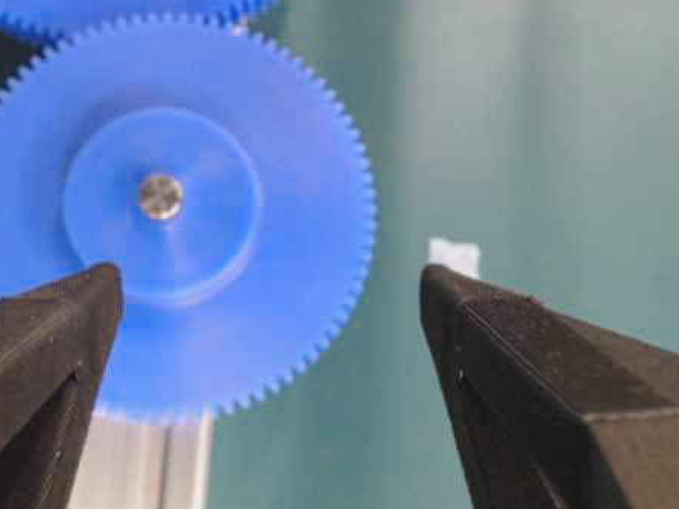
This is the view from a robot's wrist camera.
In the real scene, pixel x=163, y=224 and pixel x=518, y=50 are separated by 0.172 metres, point to point.
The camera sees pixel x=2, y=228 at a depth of 0.275 metres.
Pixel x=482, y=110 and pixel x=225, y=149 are 0.126 metres apart.
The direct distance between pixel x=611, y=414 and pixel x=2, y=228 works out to 0.217 metres.
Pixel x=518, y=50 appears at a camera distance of 0.373 metres.
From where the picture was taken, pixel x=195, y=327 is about 0.272 metres away.
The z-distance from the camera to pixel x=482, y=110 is 0.365 metres.
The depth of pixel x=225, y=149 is 0.276 metres.
